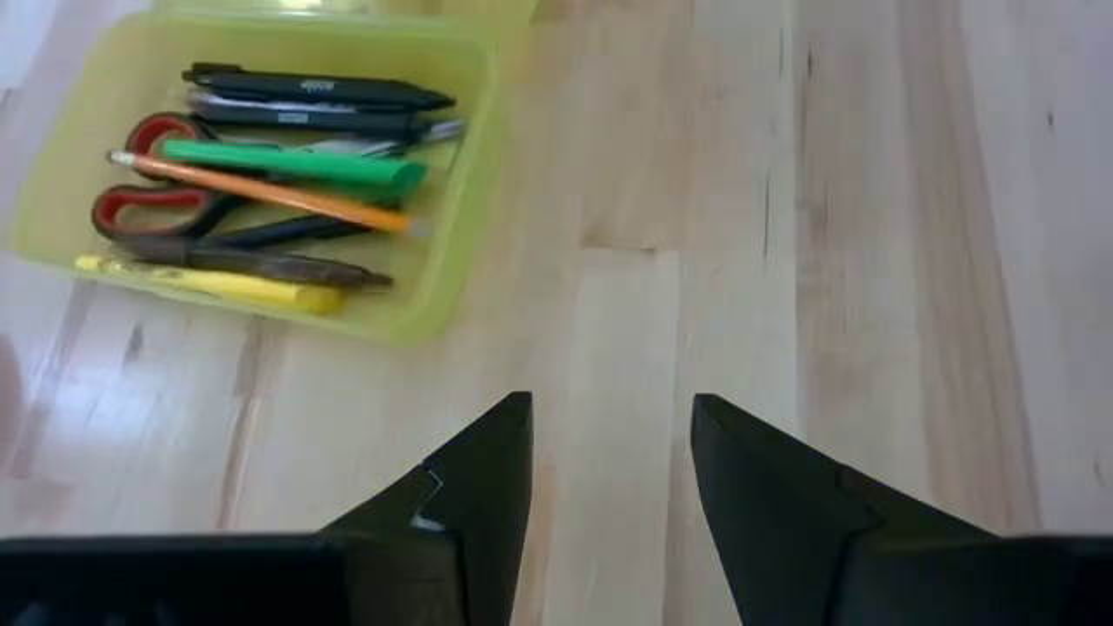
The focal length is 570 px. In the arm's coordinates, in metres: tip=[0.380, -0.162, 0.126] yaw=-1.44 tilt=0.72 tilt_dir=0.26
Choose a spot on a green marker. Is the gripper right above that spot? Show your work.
Green marker: at (286, 166)
Spot straight below the gripper: (623, 474)
Gap right in the picture ≈ -0.153 m
Gap up in the picture ≈ 0.141 m
Picture right, in the arm's axes = (cos(yaw), sin(yaw)) = (cos(-1.44), sin(-1.44)) = (0.130, -0.991)
Picture up, in the arm's axes = (-sin(yaw), cos(yaw)) = (0.991, 0.130)
Move = gap right × picture right + gap up × picture up = -0.153 × (0.130, -0.991) + 0.141 × (0.991, 0.130) = (0.120, 0.170) m
New position = tip + move = (0.380, -0.162) + (0.120, 0.170) = (0.500, 0.008) m
Length of the move = √(0.120² + 0.170²) = 0.208 m
Lined up (within 0.02 m)? 0.208 ≥ 0.02, so no
